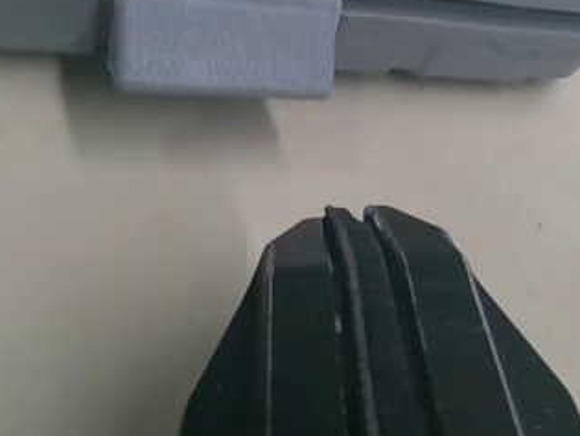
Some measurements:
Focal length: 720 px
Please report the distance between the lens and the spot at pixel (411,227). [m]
0.081 m
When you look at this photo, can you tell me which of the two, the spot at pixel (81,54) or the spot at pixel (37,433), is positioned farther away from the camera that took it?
The spot at pixel (81,54)
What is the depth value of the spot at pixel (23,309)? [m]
0.102 m
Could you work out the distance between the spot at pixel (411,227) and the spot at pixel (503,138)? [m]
0.085 m
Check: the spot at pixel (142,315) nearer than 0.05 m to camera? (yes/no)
No
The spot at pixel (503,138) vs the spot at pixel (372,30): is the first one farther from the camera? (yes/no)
Yes
